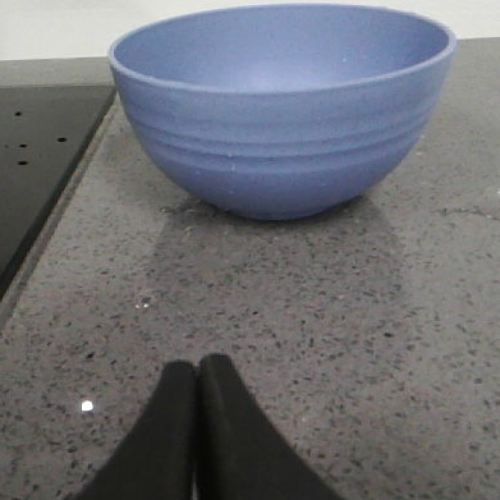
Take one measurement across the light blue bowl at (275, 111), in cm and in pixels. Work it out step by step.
True span: about 12.4 cm
Edges: (130, 122), (436, 100)
Apparent span = sqrt((436 - 130)^2 + (122 - 100)^2) = 307 px
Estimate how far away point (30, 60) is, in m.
0.562
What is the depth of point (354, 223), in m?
0.283
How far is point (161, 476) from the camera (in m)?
0.075
